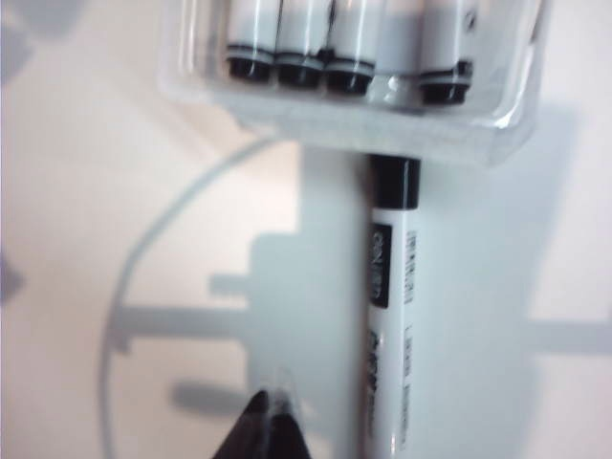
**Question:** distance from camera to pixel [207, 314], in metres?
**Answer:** 0.162 m

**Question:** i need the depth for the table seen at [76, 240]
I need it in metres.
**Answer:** 0.162 m

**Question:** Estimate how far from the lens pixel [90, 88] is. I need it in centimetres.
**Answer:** 15.1 cm

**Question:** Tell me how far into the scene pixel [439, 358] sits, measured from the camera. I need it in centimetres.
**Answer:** 15.8 cm

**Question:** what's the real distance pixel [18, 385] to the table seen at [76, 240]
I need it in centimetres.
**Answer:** 6.8 cm

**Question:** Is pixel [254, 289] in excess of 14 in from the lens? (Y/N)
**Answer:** N

